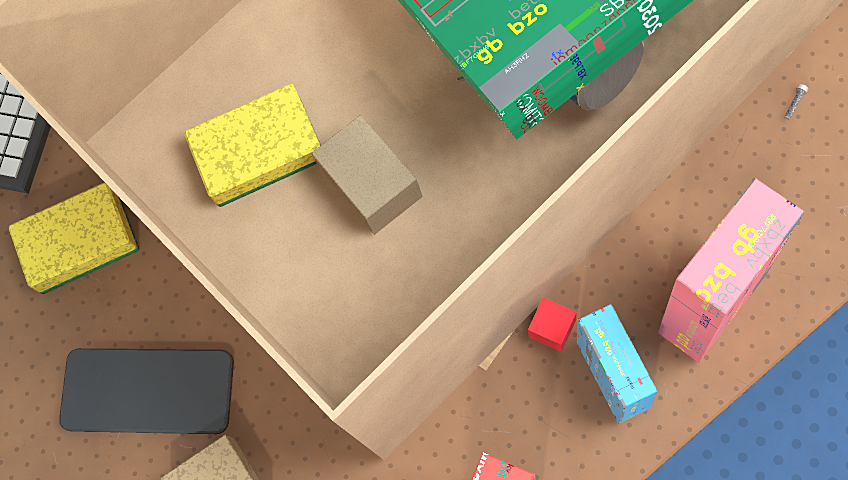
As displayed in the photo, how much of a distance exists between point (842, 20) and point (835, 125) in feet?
0.32

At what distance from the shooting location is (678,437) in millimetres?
932

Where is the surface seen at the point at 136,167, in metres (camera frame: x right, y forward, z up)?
(-0.255, 1.051, 0.064)

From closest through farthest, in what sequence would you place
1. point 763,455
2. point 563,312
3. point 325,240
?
point 563,312 < point 325,240 < point 763,455

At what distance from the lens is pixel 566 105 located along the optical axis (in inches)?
40.18

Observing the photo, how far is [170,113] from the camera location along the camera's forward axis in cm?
106.2

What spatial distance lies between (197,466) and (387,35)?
16.13 inches

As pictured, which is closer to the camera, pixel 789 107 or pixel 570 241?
pixel 570 241

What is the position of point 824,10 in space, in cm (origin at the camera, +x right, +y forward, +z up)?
(33.5, 99.1, 19.2)

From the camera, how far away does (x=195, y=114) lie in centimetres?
105.9

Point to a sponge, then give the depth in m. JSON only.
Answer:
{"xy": [73, 238], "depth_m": 1.010}

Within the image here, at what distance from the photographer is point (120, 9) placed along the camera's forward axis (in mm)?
967

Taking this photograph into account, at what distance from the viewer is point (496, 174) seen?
1010mm

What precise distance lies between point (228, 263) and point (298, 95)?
0.16m

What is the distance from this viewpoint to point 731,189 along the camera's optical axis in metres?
0.98

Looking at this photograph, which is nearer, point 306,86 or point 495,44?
point 495,44

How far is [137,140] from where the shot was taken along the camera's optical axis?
1058 millimetres

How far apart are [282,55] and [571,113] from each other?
10.44 inches
